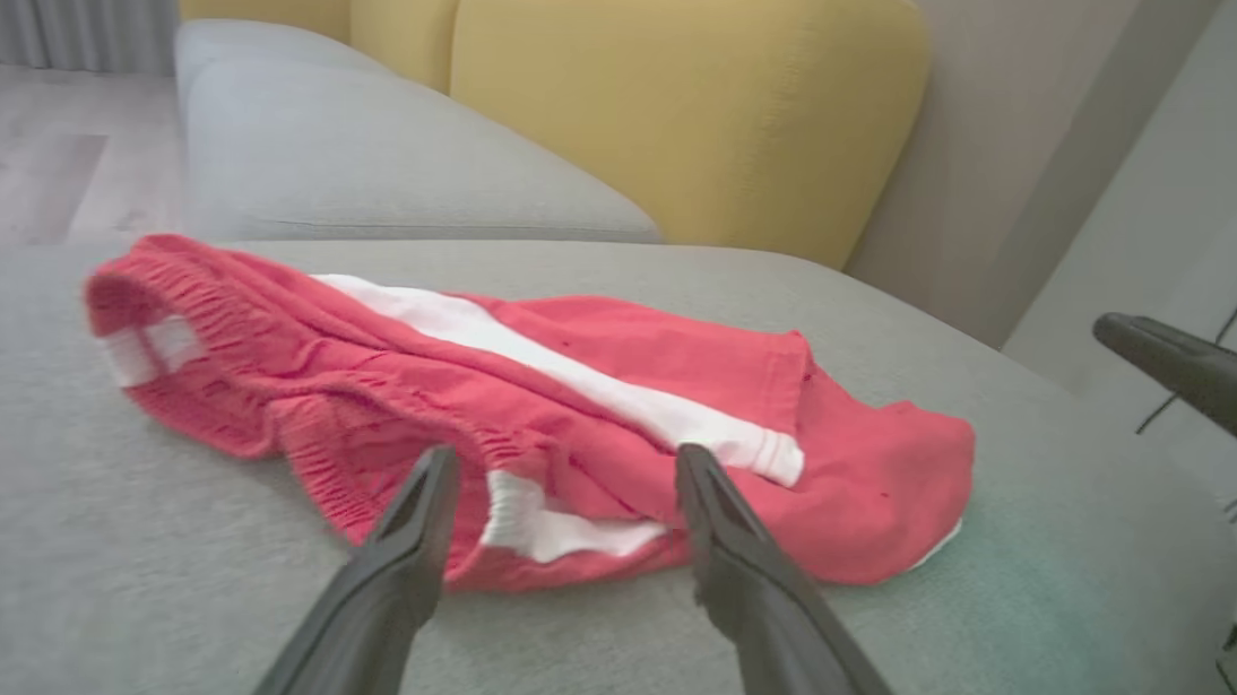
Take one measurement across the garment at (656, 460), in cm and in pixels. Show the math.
Real span ≈ 33.9 cm
Endpoints: (119, 383), (963, 505)
Span in the image = sqrt((963 - 119)^2 + (505 - 383)^2) = 853 px
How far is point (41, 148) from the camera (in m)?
1.538
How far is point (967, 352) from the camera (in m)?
0.461
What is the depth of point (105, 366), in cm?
21.5
